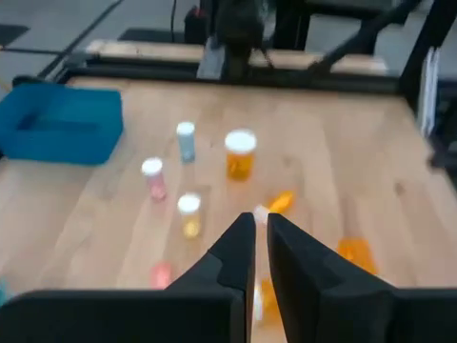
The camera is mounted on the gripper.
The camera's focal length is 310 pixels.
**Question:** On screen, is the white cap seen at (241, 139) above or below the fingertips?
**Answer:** above

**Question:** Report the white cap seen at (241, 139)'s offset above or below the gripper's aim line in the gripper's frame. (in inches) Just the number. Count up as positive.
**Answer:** -1.9

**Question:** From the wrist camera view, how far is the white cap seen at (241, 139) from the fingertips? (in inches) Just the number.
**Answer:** 13.4

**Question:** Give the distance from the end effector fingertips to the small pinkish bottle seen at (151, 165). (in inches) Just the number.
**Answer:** 12.6

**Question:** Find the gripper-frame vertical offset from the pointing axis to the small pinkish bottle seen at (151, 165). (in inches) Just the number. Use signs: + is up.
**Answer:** -2.8

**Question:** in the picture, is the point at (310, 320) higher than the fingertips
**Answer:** no

